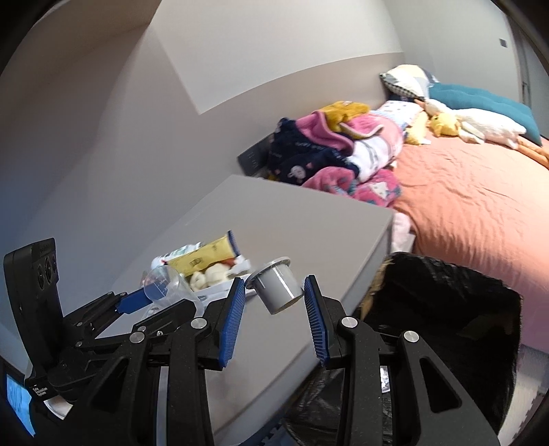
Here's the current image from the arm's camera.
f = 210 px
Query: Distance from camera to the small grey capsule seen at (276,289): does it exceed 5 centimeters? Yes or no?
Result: Yes.
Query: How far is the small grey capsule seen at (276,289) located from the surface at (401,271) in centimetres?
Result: 35.0 centimeters.
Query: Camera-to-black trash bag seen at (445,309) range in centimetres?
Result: 30.8 centimeters.
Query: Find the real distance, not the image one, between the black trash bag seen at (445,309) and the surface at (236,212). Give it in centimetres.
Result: 51.7 centimeters.
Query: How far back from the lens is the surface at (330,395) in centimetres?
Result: 25.8 centimeters.
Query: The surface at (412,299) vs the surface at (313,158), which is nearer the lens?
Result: The surface at (412,299).
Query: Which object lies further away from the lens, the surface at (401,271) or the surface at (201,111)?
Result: The surface at (201,111).
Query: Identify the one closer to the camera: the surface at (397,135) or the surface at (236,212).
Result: The surface at (236,212).
